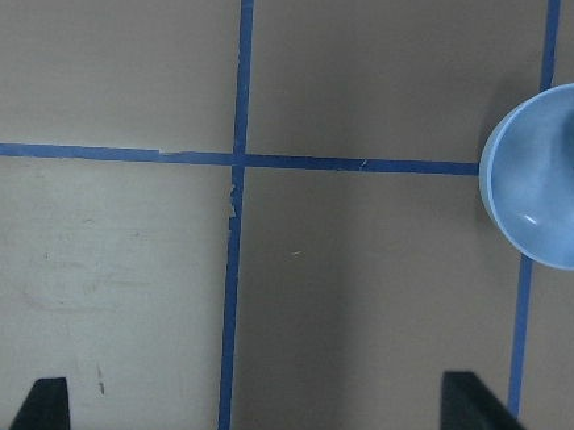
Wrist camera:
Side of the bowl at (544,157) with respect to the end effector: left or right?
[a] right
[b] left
[a] right
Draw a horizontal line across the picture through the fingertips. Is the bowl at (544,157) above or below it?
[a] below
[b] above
[b] above
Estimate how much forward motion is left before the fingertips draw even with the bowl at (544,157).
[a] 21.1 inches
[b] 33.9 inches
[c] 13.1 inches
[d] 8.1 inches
[c] 13.1 inches
